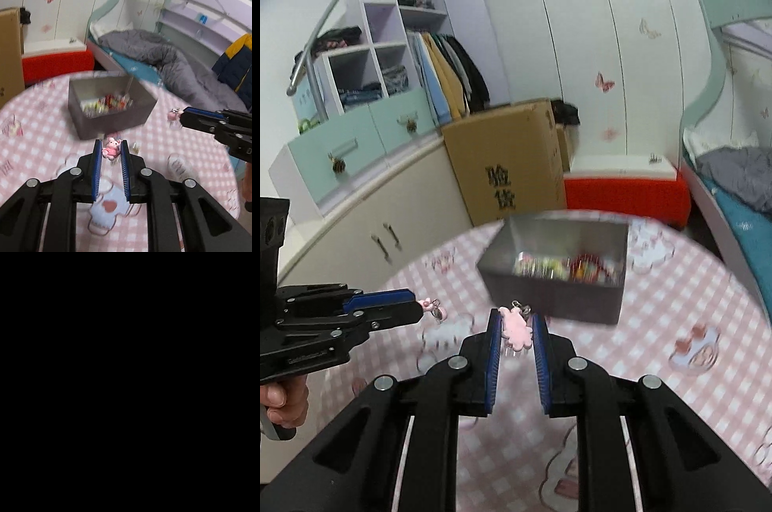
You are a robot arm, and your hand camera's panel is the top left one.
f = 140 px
Length of the straight line joining the grey box at (110, 119) and the grey quilt at (168, 58), in centimeters? A rough figure will do. Spell it out.
one hundred seven centimetres
Estimate depth: the pink checked cloth at (29, 142). Answer in centimeters. A rough figure will do. Spell it out.
nineteen centimetres
Next, the distance between the pink checked cloth at (29, 142) and the pink bunny charm at (111, 150). Answer in centimeters. A rough figure will do. Spell it out.
sixteen centimetres
